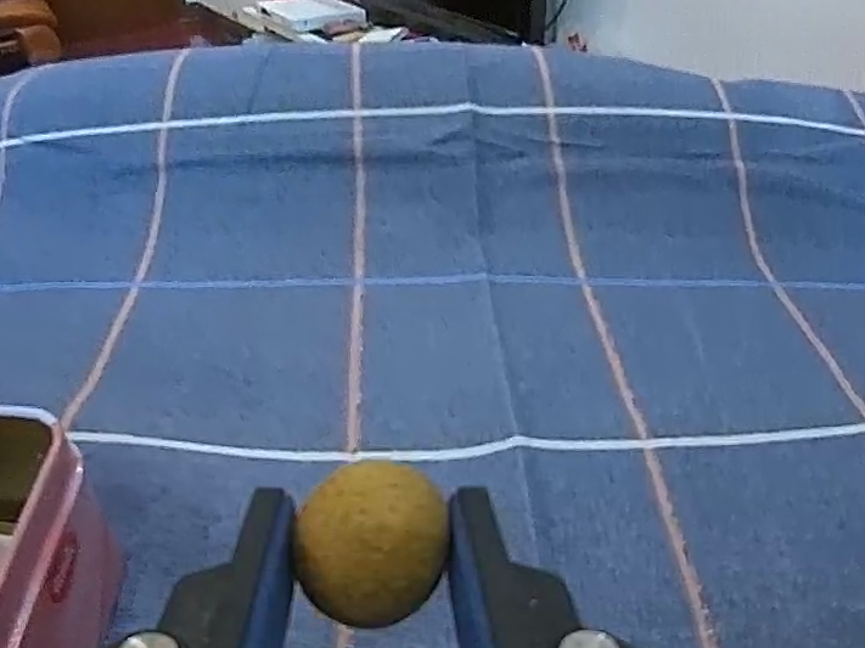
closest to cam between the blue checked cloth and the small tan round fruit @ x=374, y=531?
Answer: The small tan round fruit
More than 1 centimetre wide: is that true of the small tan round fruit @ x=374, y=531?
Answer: Yes
